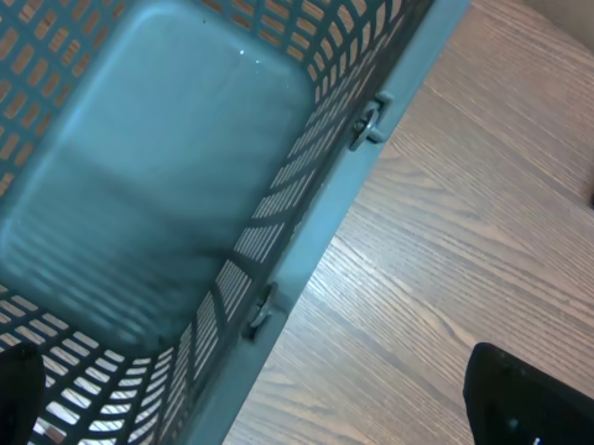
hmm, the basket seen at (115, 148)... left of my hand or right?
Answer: left
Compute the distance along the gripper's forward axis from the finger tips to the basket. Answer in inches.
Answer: 14.1
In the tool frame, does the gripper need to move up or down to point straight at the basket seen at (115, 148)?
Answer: down
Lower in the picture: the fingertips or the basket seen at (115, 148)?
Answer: the fingertips
